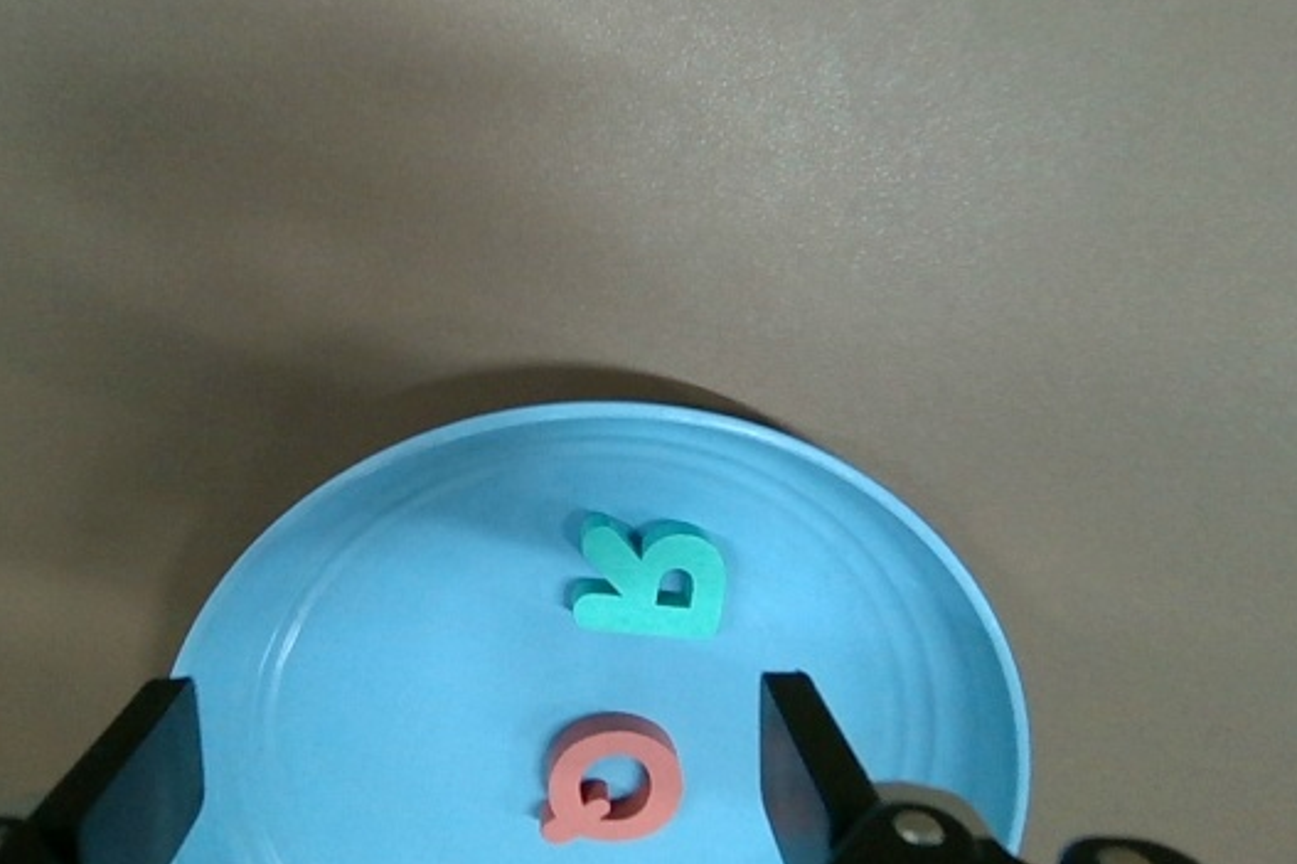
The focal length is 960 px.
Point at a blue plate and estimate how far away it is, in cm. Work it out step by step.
Position in the image: (387, 658)
Endpoints: (178, 665), (1012, 665)
Size in pixels = 1012 − 178 = 834 px
Physical size ≈ 17.8 cm
Depth = focal length × physical size ÷ size in pixels = 960 × 17.8 ÷ 834 = 20.5 cm
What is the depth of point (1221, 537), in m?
0.224
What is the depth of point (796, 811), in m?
0.127
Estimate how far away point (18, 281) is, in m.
0.204
